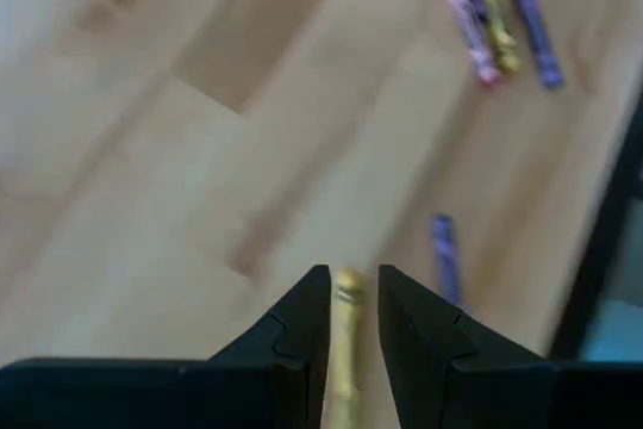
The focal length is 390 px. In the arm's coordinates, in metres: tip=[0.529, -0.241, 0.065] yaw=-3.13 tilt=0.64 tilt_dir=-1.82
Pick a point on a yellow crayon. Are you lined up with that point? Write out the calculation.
Yellow crayon: pixel (348, 340)
Where the gripper would land if lowered straight down: (317, 298)
Error right in the image ≈ 0.015 m
Error up in the image ≈ -0.018 m
Image right, in the arm's axes = (cos(yaw), sin(yaw)) = (cos(-3.13), sin(-3.13)) = (-1.000, -0.012)
Image up, in the arm's axes = (-sin(yaw), cos(yaw)) = (0.012, -1.000)
Move = error right × image right + error up × image up = 0.015 × (-1.000, -0.012) + (-0.018) × (0.012, -1.000) = (-0.015, 0.018) m
Goal = tip + move = (0.529, -0.241) + (-0.015, 0.018) = (0.514, -0.223) m
Length of the move = √((-0.015)² + 0.018²) = 0.023 m
Lined up (within 0.02 m)? 0.023 ≥ 0.02, so no
